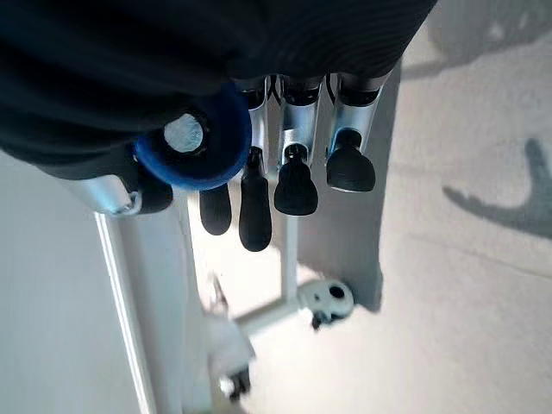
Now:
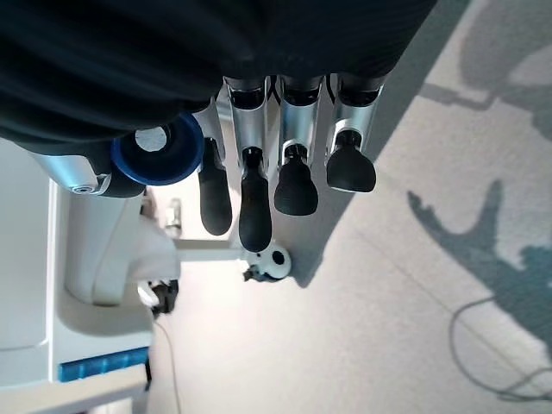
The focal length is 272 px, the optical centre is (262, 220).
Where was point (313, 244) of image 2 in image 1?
[365, 263]
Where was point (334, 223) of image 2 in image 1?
[377, 235]
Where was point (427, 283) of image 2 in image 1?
[506, 257]
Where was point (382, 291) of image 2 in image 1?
[463, 284]
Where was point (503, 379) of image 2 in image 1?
out of view
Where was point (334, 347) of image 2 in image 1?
[439, 362]
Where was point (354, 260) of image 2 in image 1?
[416, 263]
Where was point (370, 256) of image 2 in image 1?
[431, 253]
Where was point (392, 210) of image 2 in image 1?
[430, 199]
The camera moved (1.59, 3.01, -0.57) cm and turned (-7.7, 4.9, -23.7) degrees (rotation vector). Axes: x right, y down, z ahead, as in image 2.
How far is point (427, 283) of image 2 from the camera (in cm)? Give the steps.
In image 1: (506, 257)
Lens distortion: small
Without the rotation = (506, 257) rotated by (7.7, -4.9, 23.7) degrees = (437, 301)
Disparity in y = 301 − 283 = 18 px
Pixels from centre = 301 − 220 = 81 px
Depth = (focal length × move down − pixels from centre × move ahead) ÷ disparity = (272 × 3.01 − 81 × (-0.57)) ÷ 18 = (818.72 − (-46.17)) ÷ 18 = 864.89 ÷ 18 = 48.0 cm
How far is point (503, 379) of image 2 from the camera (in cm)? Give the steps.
In image 1: out of view, so can't triangulate
Depth ≈ 40.8 cm
